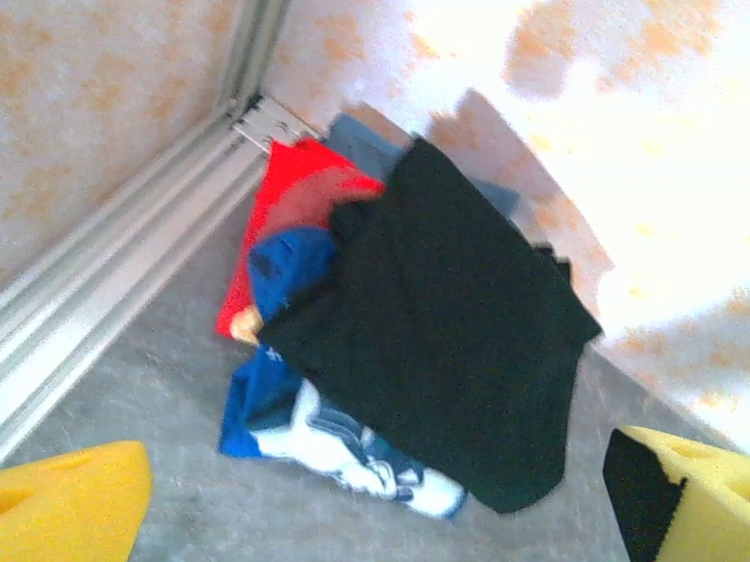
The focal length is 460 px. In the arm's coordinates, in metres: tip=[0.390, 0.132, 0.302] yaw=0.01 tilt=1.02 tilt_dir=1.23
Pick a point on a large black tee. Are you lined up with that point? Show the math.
Large black tee: pixel (457, 340)
Spot straight below the gripper: (181, 500)
Gap right in the image ≈ 0.140 m
Gap up in the image ≈ 0.094 m
Image right, in the arm's axes = (cos(yaw), sin(yaw)) = (cos(0.01), sin(0.01)) = (1.000, 0.010)
Image up, in the arm's axes = (-sin(yaw), cos(yaw)) = (-0.010, 1.000)
Move = gap right · image right + gap up · image up = 0.140 · (1.000, 0.010) + 0.094 · (-0.010, 1.000) = (0.139, 0.095) m
Goal = tip + move = (0.390, 0.132) + (0.139, 0.095) = (0.529, 0.227) m
Length of the move = √(0.139² + 0.095²) = 0.168 m
Lined up (within 0.02 m)? 0.168 ≥ 0.02, so no
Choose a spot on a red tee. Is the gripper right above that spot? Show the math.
Red tee: pixel (299, 199)
Spot straight below the gripper: (181, 500)
Gap right in the image ≈ 0.044 m
Gap up in the image ≈ 0.223 m
Image right, in the arm's axes = (cos(yaw), sin(yaw)) = (cos(0.01), sin(0.01)) = (1.000, 0.010)
Image up, in the arm's axes = (-sin(yaw), cos(yaw)) = (-0.010, 1.000)
Move = gap right · image right + gap up · image up = 0.044 · (1.000, 0.010) + 0.223 · (-0.010, 1.000) = (0.042, 0.223) m
Goal = tip + move = (0.390, 0.132) + (0.042, 0.223) = (0.432, 0.355) m
Length of the move = √(0.042² + 0.223²) = 0.227 m
Lined up (within 0.02 m)? 0.227 ≥ 0.02, so no
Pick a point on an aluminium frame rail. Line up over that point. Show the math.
Aluminium frame rail: pixel (129, 246)
Spot straight below the gripper: (181, 500)
Gap right in the image ≈ -0.073 m
Gap up in the image ≈ 0.193 m
Image right, in the arm's axes = (cos(yaw), sin(yaw)) = (cos(0.01), sin(0.01)) = (1.000, 0.010)
Image up, in the arm's axes = (-sin(yaw), cos(yaw)) = (-0.010, 1.000)
Move = gap right · image right + gap up · image up = -0.073 · (1.000, 0.010) + 0.193 · (-0.010, 1.000) = (-0.075, 0.192) m
Goal = tip + move = (0.390, 0.132) + (-0.075, 0.192) = (0.315, 0.324) m
Length of the move = √((-0.075)² + 0.192²) = 0.206 m
Lined up already (within 0.02 m)? 0.206 ≥ 0.02, so no
